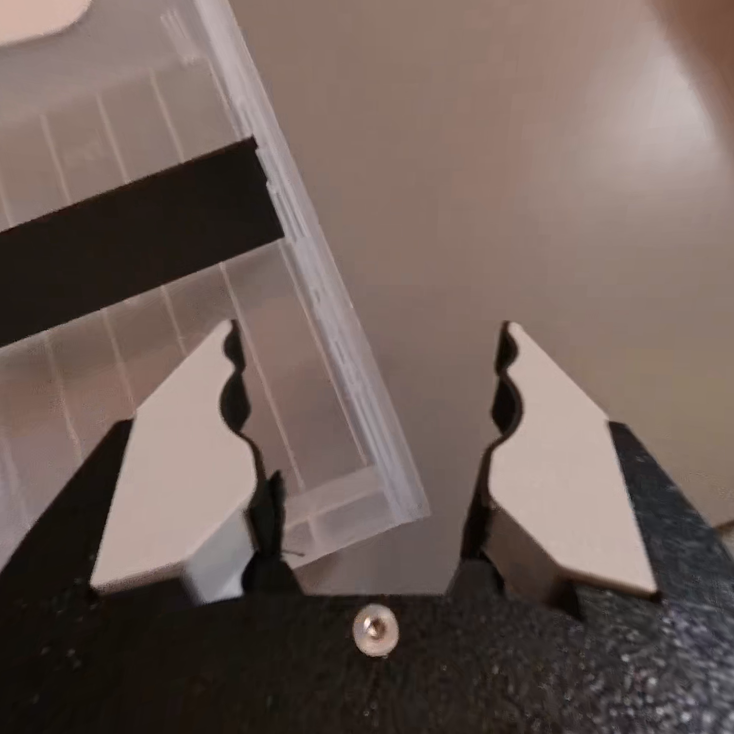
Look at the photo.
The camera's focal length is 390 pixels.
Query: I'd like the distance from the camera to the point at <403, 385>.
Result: It's 20.6cm away.
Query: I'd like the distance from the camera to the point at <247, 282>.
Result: It's 21.4cm away.
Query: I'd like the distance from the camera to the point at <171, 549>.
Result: It's 6.3cm away.
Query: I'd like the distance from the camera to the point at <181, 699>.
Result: It's 4.5cm away.
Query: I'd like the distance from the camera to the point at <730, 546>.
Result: It's 23.0cm away.
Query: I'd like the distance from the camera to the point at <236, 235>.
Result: It's 19.0cm away.
